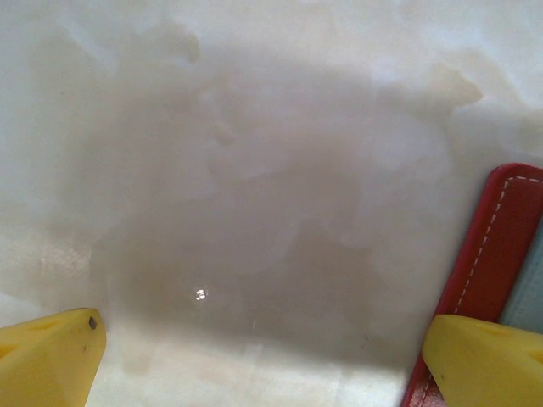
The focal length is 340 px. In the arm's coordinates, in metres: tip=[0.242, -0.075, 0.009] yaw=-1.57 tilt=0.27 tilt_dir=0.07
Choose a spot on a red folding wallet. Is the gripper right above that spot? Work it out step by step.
Red folding wallet: at (507, 214)
Going straight down, the gripper lands at: (268, 324)
Gap right in the image ≈ 0.059 m
Gap up in the image ≈ 0.034 m
Image right, in the arm's axes = (cos(yaw), sin(yaw)) = (cos(-1.57), sin(-1.57)) = (0.001, -1.000)
Image up, in the arm's axes = (-sin(yaw), cos(yaw)) = (1.000, 0.001)
Move = gap right * image right + gap up * image up = 0.059 * (0.001, -1.000) + 0.034 * (1.000, 0.001) = (0.034, -0.059) m
Goal = tip + move = (0.242, -0.075) + (0.034, -0.059) = (0.276, -0.134) m
Length of the move = sqrt(0.034^2 + (-0.059)^2) = 0.068 m
Lined up (within 0.02 m)? 0.068 >= 0.02, so no
